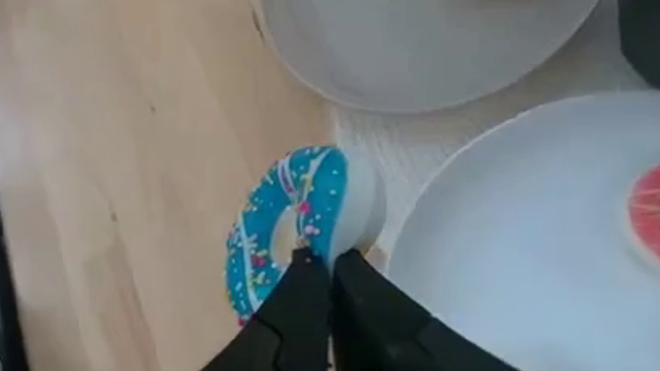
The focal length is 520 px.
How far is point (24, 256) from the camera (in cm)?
36.0
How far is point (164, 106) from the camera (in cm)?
34.6
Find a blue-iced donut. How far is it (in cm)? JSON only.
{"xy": [315, 201], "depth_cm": 10.8}
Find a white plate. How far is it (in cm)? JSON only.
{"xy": [405, 40], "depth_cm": 28.6}
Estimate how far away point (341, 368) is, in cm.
9.1
